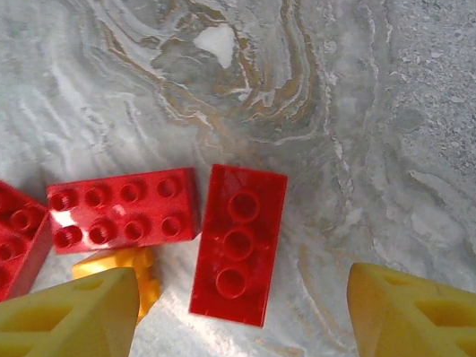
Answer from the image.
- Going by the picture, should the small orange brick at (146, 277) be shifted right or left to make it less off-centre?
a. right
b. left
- a
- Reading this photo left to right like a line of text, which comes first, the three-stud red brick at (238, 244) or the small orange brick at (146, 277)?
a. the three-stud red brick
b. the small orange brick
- b
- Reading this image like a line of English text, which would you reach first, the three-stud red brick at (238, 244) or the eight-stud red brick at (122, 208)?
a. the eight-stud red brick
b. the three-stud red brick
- a
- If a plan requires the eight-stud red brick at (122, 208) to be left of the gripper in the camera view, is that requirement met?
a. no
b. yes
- b
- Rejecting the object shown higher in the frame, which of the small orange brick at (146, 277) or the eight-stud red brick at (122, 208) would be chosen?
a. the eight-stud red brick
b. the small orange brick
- b
